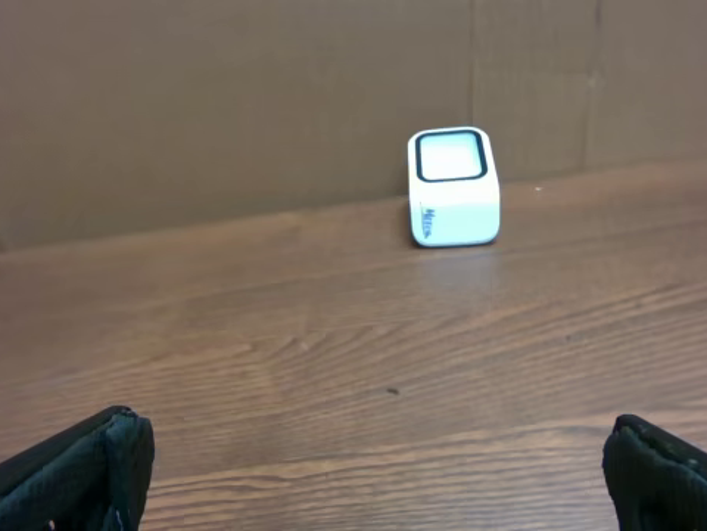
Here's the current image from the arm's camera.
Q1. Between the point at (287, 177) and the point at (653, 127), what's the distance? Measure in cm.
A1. It comes to 46.3 centimeters.

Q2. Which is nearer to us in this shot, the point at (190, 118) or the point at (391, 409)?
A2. That's the point at (391, 409).

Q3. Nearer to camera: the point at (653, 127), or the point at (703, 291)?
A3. The point at (703, 291), by the look of it.

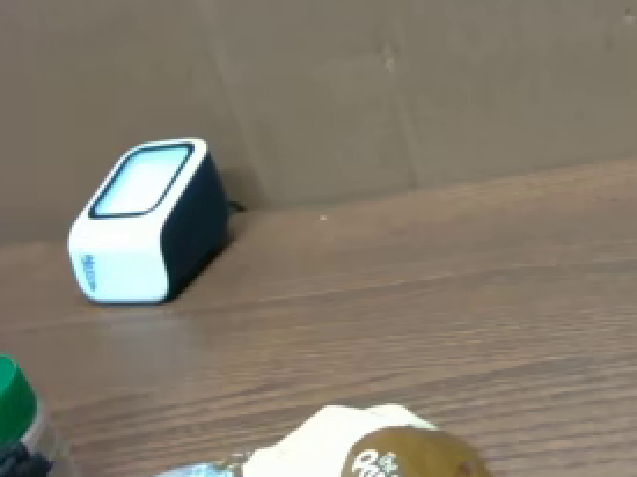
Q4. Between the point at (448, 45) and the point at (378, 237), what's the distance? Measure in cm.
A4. It comes to 16.2 centimeters.

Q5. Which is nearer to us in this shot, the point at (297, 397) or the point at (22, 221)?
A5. That's the point at (297, 397).

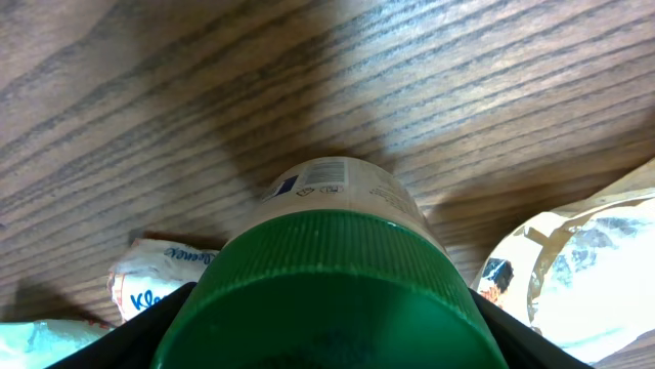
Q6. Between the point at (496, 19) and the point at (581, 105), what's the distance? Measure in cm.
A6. It comes to 5.4 centimeters.

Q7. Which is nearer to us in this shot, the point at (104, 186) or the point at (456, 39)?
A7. That's the point at (456, 39).

